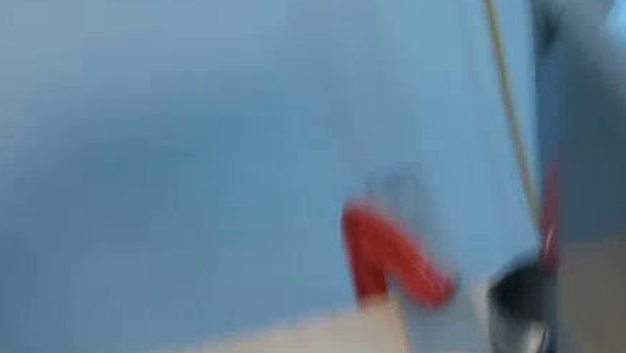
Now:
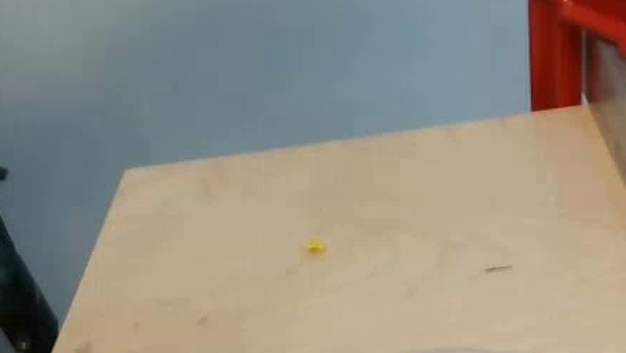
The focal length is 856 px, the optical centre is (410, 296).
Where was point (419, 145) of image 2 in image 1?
[273, 344]
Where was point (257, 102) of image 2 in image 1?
[140, 231]
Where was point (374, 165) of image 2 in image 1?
out of view
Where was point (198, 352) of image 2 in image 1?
out of view
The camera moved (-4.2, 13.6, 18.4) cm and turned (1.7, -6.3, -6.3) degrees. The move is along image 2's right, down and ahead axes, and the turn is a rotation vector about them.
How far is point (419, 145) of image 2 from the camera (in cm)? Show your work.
In image 1: (273, 344)
Lens distortion: small
Without the rotation = (273, 344) rotated by (-1.7, 6.3, 6.3) degrees = (362, 359)
Parallax in y = 359 - 145 = 214 px
Pixels from centre = 359 - 296 = 63 px
Depth = (focal length * move down - pixels from centre * move ahead) / parallax = (856 * 13.6 - 63 * 18.4) / 214 = (11641.6 - 1159.2) / 214 = 10482.4 / 214 = 49.0 cm
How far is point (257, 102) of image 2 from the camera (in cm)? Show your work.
In image 1: (140, 231)
Lens distortion: small
Without the rotation = (140, 231) rotated by (-1.7, 6.3, 6.3) degrees = (248, 235)
Parallax in y = 235 - 102 = 133 px
Pixels from centre = 235 - 296 = -61 px
Depth = (focal length * move down - pixels from centre * move ahead) / parallax = (856 * 13.6 - (-61) * 18.4) / 133 = (11641.6 - (-1122.4)) / 133 = 12764 / 133 = 96.0 cm
